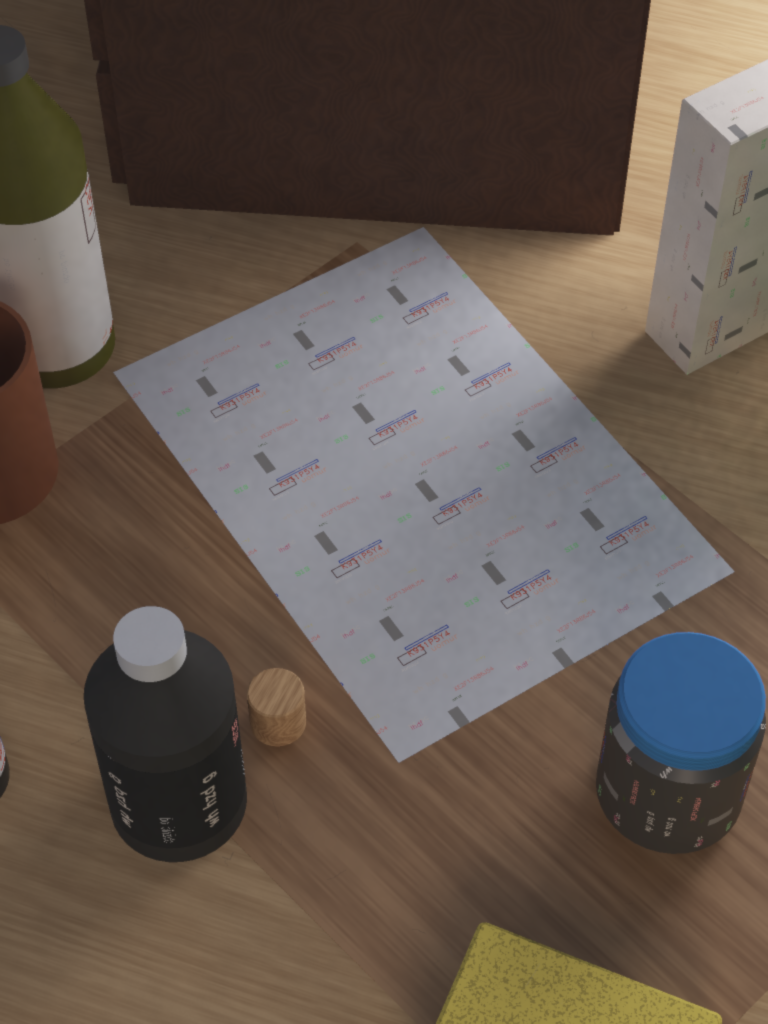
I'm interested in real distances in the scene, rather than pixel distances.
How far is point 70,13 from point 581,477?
1.623 feet

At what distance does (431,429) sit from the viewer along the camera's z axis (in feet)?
3.58

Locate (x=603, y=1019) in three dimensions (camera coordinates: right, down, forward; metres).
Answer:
(0.096, 0.221, 0.860)

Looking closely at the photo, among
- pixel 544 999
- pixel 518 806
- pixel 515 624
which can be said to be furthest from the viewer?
pixel 515 624

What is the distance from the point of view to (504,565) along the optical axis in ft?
3.41

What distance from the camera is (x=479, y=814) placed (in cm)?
95.4

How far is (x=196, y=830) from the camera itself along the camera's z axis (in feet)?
3.01

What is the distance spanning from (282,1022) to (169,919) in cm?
7.4

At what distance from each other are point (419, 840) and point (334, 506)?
0.20 metres

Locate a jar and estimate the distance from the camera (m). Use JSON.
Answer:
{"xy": [680, 742], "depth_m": 0.868}

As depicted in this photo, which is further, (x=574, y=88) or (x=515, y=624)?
(x=574, y=88)

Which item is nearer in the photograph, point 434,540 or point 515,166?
point 434,540

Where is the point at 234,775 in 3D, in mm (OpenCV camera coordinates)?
(-69, 122, 912)

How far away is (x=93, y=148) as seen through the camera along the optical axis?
1.22 meters

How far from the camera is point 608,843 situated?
0.94m

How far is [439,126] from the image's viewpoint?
3.680 ft

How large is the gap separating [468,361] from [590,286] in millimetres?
93

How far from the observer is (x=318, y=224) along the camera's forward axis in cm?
118.6
